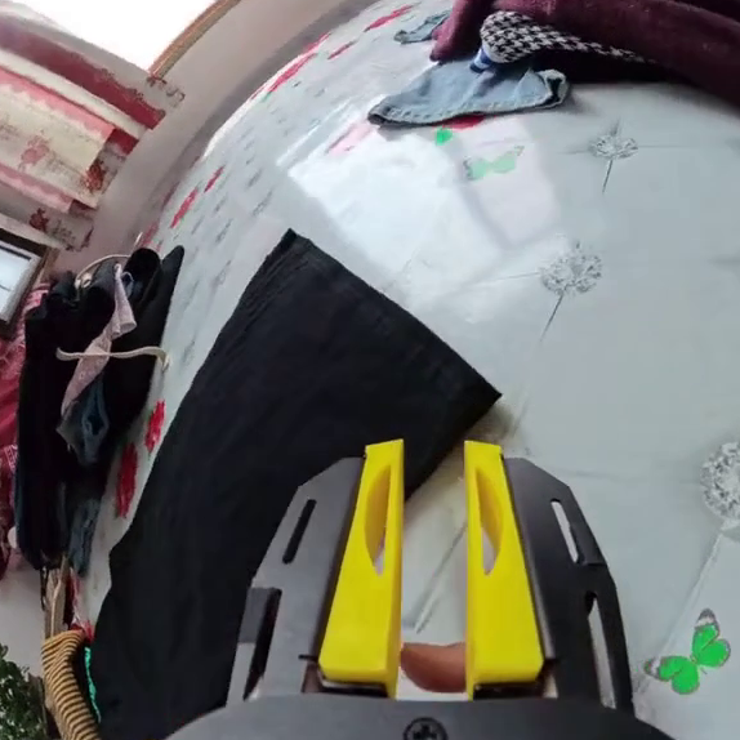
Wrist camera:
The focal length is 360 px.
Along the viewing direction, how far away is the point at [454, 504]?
roughly 7.5 inches
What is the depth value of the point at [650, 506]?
roughly 5.1 inches
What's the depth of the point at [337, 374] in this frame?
roughly 11.1 inches
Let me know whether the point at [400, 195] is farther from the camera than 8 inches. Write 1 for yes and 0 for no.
1
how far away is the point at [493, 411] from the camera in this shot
roughly 7.8 inches
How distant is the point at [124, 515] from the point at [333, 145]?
roughly 28.3 inches
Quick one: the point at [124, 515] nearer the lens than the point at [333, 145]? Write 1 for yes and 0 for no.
0
